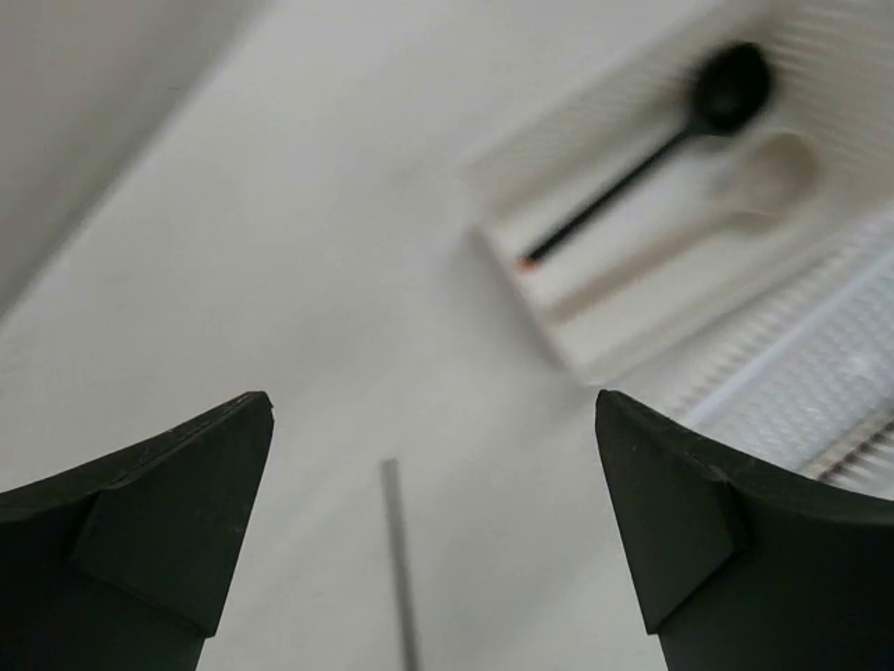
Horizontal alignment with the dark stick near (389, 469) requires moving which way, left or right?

That's left.

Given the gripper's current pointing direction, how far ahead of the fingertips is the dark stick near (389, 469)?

Something like 8.2 cm.

